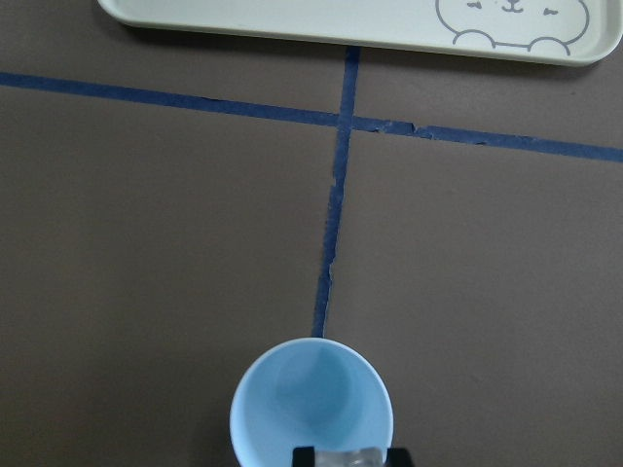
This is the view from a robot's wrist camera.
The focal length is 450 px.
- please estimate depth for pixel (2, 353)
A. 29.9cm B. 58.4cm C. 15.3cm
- A
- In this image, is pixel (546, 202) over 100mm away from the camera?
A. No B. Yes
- B
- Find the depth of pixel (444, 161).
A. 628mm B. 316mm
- B
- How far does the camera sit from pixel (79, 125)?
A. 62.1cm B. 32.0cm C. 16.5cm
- B
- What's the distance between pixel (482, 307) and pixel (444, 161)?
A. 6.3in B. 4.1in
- B
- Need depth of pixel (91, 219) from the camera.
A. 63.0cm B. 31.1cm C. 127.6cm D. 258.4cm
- B
